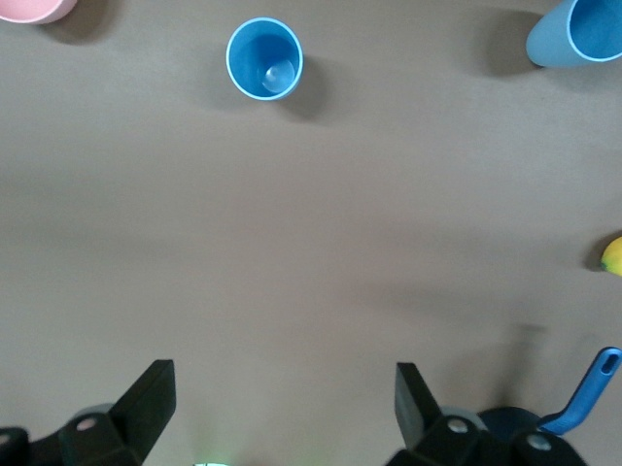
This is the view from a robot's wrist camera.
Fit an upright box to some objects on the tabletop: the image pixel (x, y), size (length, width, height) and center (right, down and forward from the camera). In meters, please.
- blue cup: [264, 56]; [0.076, 0.070, 0.098]; [-0.048, -0.196, 0.435] m

